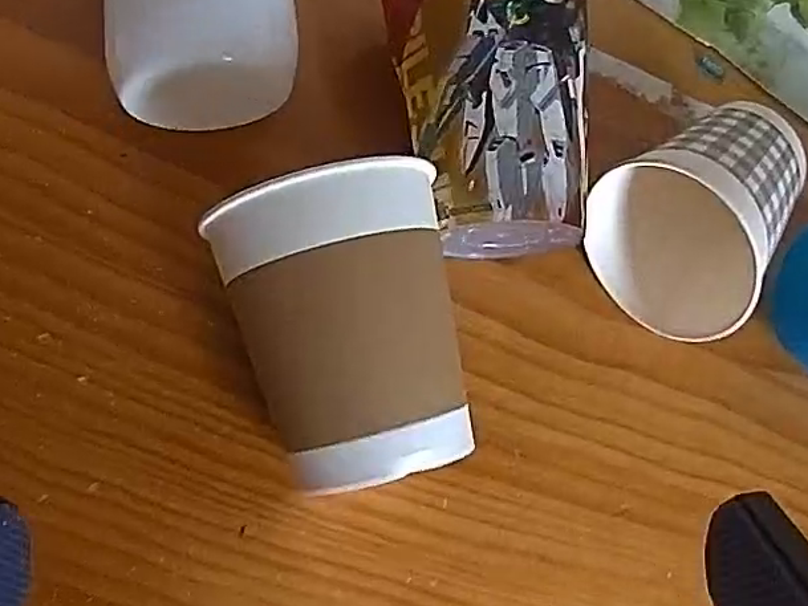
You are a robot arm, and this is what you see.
(1) Compared with the brown-sleeved paper cup at [344, 324], is the checked paper cup at [695, 218] on the right or the left in the picture?
Solution: right
(2) Say whether the brown-sleeved paper cup at [344, 324] appears up or down from the checked paper cup at [695, 218] in the image.
Solution: down
(3) Does the brown-sleeved paper cup at [344, 324] span more than 100mm in width? Return a boolean.
Solution: false
